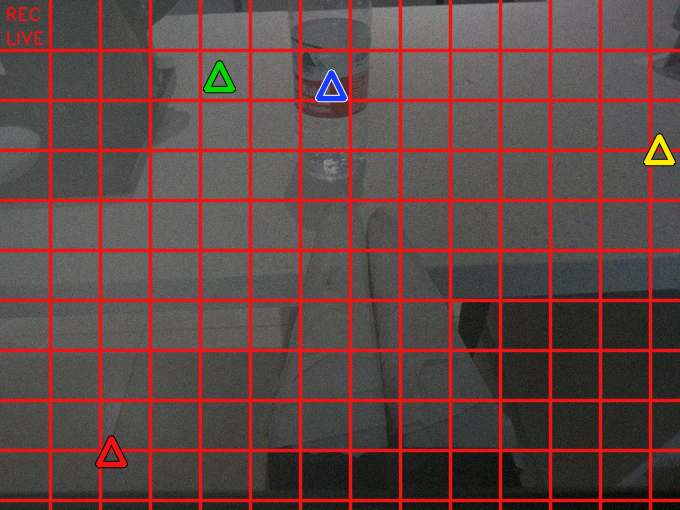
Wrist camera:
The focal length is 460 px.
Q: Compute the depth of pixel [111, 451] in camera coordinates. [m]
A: Approximately 1.105 m.
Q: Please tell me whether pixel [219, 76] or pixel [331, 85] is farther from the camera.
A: Pixel [219, 76].
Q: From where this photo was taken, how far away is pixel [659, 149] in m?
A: Approximately 0.407 m.
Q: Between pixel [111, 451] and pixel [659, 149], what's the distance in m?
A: Approximately 1.241 m.
